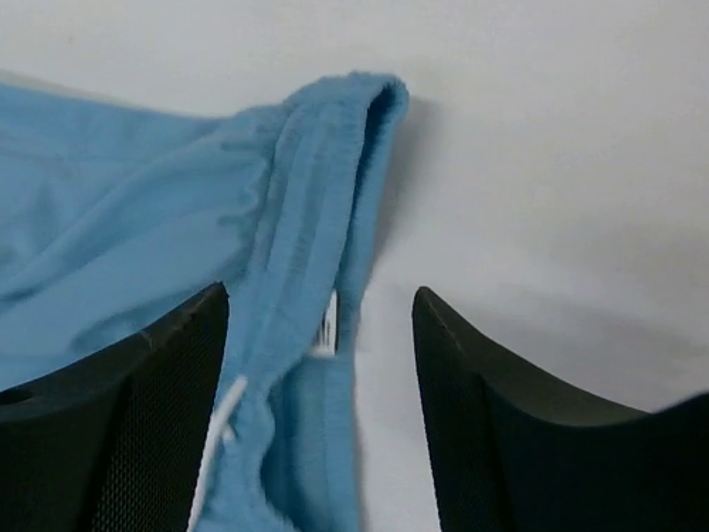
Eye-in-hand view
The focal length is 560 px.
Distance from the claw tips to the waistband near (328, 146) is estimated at 0.12 m.
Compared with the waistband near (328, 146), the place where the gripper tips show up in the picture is lower.
